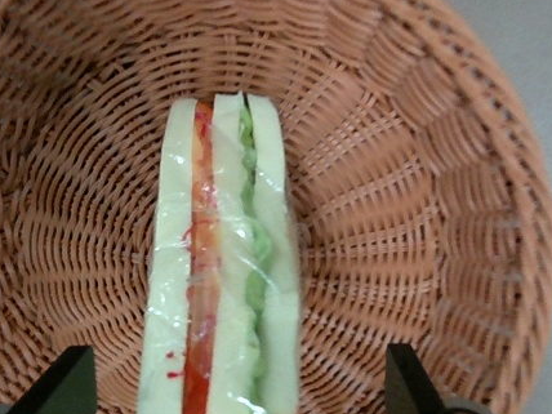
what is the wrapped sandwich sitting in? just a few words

a round woven wicker basket

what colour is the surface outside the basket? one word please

grey

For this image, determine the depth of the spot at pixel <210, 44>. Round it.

That's 23 centimetres.

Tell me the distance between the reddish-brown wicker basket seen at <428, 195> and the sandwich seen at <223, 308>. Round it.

About 12 centimetres, straight-line.

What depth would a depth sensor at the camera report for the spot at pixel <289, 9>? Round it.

It's 21 centimetres away.

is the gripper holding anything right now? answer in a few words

no, nothing between its fingers

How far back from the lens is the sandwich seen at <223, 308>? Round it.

Estimated at 16 centimetres.

